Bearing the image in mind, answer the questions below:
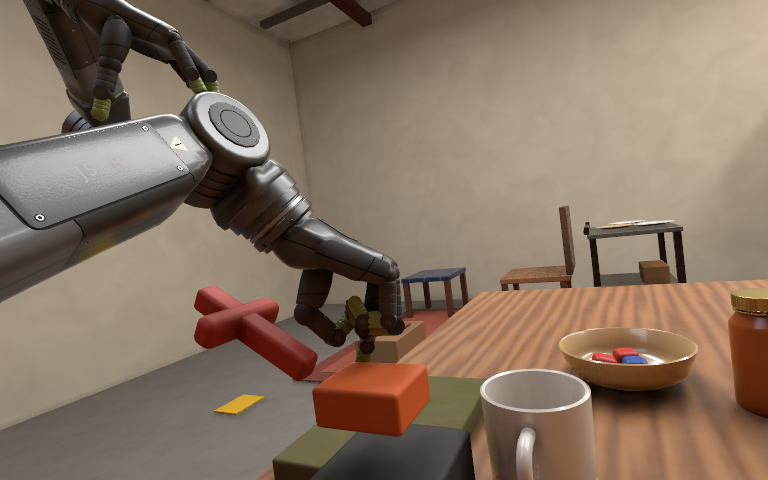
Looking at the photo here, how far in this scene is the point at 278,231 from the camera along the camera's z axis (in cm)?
32.3

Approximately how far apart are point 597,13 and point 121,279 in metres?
5.51

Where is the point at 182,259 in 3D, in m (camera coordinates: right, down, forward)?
(-2.097, 0.203, 4.352)

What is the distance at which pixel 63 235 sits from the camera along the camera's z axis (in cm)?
19.8

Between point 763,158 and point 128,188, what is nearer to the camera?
point 128,188

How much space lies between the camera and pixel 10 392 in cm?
300.3

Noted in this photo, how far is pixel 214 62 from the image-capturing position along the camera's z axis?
500.2 cm

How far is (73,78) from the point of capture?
58.3cm

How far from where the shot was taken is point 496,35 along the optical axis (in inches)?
196.88

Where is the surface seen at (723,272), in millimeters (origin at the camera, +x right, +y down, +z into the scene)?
(3434, 329, 4230)

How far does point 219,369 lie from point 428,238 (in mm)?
3030

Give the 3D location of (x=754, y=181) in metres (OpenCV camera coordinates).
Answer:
(3.599, -0.568, 4.062)

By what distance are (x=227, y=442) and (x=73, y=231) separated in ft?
8.19

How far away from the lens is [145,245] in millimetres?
4010

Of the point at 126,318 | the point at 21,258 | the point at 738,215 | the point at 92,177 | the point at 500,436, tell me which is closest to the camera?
the point at 21,258

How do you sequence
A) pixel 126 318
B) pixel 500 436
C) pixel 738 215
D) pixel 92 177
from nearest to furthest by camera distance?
pixel 92 177 < pixel 500 436 < pixel 126 318 < pixel 738 215

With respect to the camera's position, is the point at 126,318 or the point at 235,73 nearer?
the point at 126,318

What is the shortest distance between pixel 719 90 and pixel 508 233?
2476mm

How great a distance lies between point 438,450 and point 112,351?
418.1 cm

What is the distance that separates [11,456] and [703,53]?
645.4 centimetres

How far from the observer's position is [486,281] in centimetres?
530.9

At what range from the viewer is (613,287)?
1188 millimetres

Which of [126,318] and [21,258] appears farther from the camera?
[126,318]
